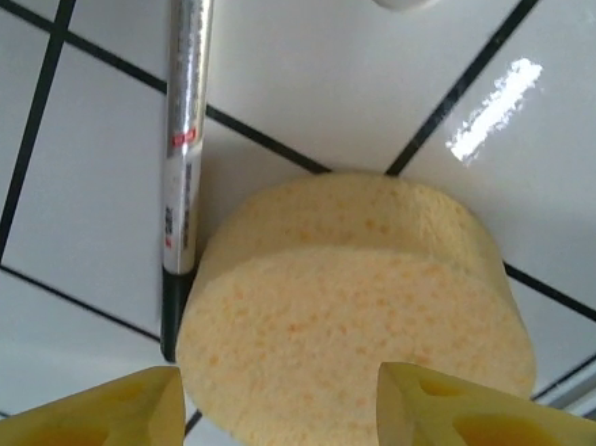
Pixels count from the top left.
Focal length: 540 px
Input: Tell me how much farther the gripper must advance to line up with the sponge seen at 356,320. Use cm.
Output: roughly 4.7 cm
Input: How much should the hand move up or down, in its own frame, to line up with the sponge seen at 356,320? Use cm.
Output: 2.2 cm down
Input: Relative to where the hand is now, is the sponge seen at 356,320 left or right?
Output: right
